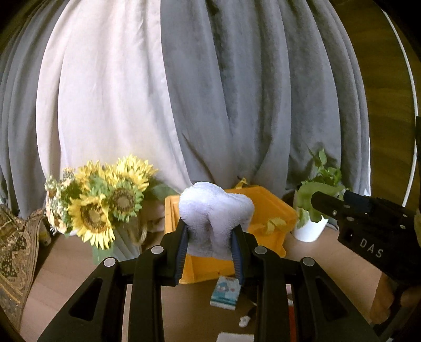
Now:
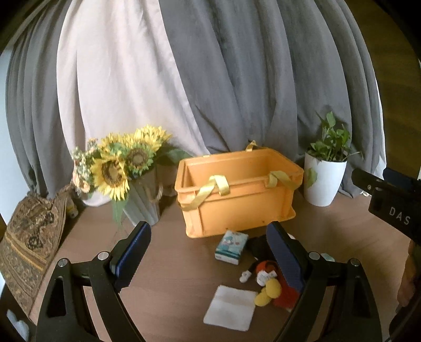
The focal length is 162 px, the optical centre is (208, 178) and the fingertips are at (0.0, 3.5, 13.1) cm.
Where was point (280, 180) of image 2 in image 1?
[277, 226]
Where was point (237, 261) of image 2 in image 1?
[235, 307]
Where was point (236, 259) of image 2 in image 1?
[233, 305]
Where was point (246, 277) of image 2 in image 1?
[246, 322]
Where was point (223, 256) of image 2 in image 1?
[220, 303]
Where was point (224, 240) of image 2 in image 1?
[218, 286]
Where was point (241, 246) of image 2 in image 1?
[237, 293]
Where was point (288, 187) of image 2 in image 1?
[283, 231]
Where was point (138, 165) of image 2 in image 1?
[123, 209]
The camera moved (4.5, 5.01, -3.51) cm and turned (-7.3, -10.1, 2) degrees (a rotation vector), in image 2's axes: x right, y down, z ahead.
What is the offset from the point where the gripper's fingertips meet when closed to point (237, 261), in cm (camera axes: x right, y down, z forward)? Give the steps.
Same point in image 1: (235, 307)
Lens distortion: too large to triangulate
Depth by eye ≈ 28.8 cm
Right of the camera ≈ 5.8 cm
Down from the camera ≈ 16.4 cm
Offset = (right, down, depth) − fingertips = (5.8, 16.4, 28.8) − (0.0, 3.5, 13.1) = (5.8, 12.9, 15.7) cm
Would the fingertips close on that exact spot? no
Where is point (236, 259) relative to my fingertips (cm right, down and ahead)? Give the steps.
Same point in image 1: (233, 305)
Lens distortion: too large to triangulate
Depth by eye ≈ 28.7 cm
Right of the camera ≈ 5.5 cm
Down from the camera ≈ 15.8 cm
Offset = (right, down, depth) − fingertips = (5.5, 15.8, 28.7) − (0.0, 3.5, 13.1) = (5.5, 12.3, 15.6) cm
Would the fingertips close on that exact spot? no
